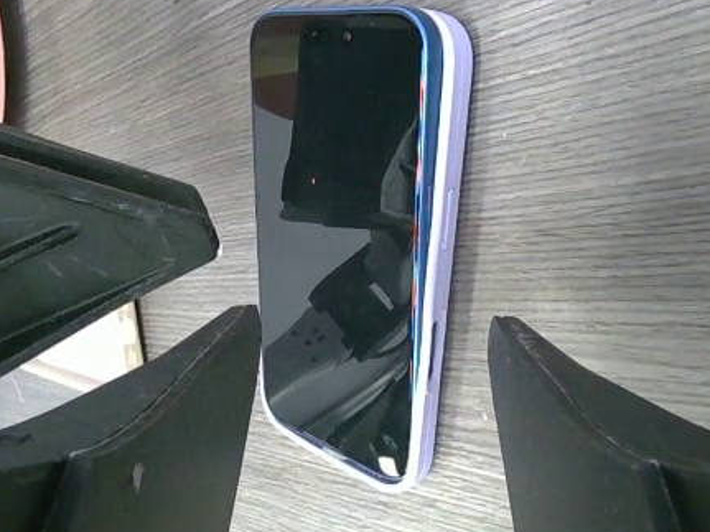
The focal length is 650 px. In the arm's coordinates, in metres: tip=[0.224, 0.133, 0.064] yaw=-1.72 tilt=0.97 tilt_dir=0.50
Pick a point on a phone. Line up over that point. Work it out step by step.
Phone: pixel (359, 88)
Going straight down, the gripper lands at: (488, 293)
Gap right in the picture ≈ -0.032 m
Gap up in the picture ≈ 0.058 m
Picture right, in the arm's axes = (cos(yaw), sin(yaw)) = (cos(-1.72), sin(-1.72)) = (-0.149, -0.989)
Picture up, in the arm's axes = (-sin(yaw), cos(yaw)) = (0.989, -0.149)
Move = gap right × picture right + gap up × picture up = -0.032 × (-0.149, -0.989) + 0.058 × (0.989, -0.149) = (0.062, 0.023) m
New position = tip + move = (0.224, 0.133) + (0.062, 0.023) = (0.286, 0.156) m
Length of the move = √(0.062² + 0.023²) = 0.066 m
Lined up before the move (within 0.02 m)? 0.066 ≥ 0.02, so no
